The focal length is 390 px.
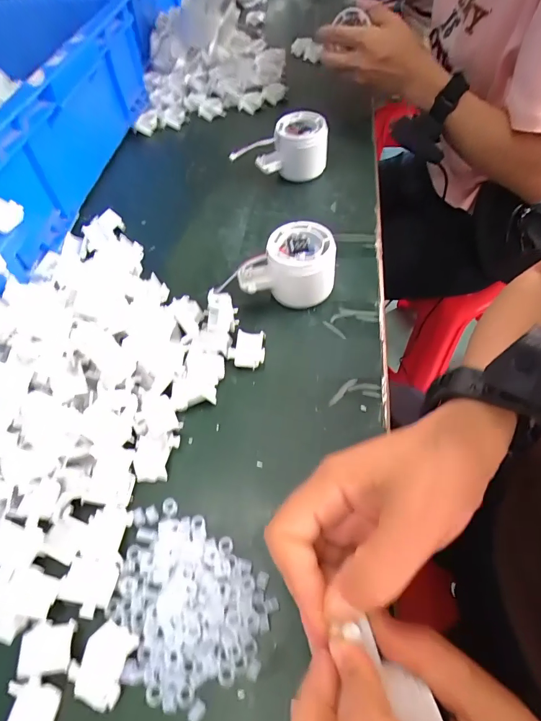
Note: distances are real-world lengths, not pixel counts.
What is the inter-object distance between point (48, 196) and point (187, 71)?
0.350m

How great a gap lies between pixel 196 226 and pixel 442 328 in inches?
24.82

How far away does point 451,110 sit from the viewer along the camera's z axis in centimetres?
50.6

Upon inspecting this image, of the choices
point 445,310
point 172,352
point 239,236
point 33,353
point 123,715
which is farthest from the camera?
point 445,310

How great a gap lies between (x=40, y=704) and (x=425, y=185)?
70.7cm

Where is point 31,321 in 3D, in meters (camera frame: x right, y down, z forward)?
(-0.169, -0.027, 0.285)

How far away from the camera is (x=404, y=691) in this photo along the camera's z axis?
0.523 ft

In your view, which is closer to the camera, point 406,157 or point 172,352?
point 172,352

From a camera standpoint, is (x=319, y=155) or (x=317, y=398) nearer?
(x=317, y=398)

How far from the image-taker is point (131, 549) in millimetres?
245

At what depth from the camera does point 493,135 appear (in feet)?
1.665

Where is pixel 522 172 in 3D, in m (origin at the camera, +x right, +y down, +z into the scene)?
(0.302, -0.226, 0.475)

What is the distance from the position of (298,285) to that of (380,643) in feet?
0.832

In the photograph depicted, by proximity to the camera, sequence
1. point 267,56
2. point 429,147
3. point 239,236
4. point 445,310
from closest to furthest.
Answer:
point 239,236 < point 429,147 < point 267,56 < point 445,310

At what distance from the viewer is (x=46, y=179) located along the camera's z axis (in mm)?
397

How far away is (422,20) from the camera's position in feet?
3.279

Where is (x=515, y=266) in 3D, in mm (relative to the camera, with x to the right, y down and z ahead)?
(411, -158, 659)

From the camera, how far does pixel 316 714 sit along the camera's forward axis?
0.468ft

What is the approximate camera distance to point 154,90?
594mm

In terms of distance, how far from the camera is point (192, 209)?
425mm

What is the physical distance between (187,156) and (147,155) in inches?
2.60

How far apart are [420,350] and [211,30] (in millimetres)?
700

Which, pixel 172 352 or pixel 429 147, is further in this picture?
pixel 429 147
